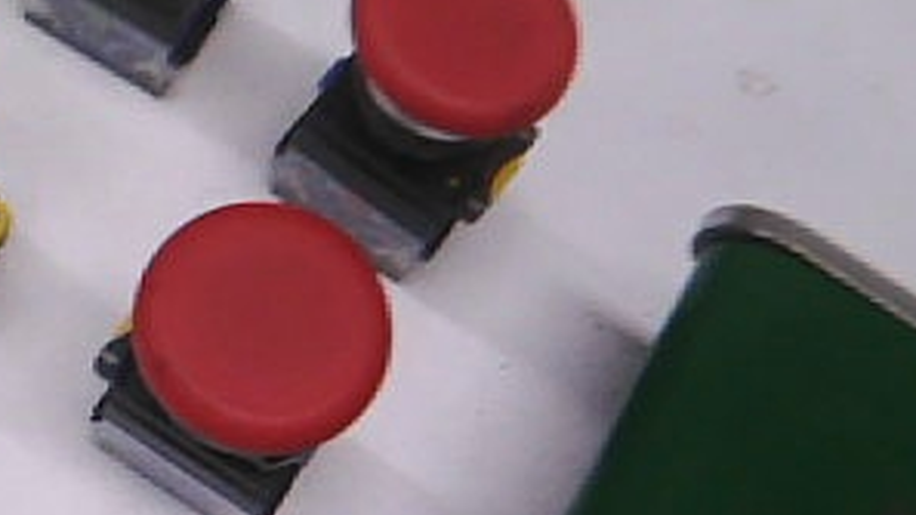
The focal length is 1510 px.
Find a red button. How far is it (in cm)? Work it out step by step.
Position in the image: (260, 313)
Edges: (134, 329), (390, 329)
Span in the image = 390 - 134 = 256 px
True span ≈ 3.7 cm
Distance = focal length × true span / span in the image = 1510 × 3.7 / 256 = 21.8 cm
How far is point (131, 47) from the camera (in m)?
0.290
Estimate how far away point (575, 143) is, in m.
0.320
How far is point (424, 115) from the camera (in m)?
0.236
